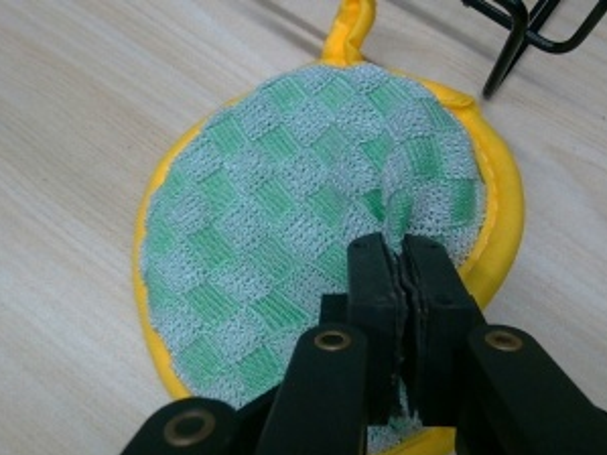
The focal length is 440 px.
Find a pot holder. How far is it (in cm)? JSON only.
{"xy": [354, 151], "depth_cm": 12.2}
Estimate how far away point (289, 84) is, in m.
0.134
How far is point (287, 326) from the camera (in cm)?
10.9
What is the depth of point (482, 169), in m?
0.133
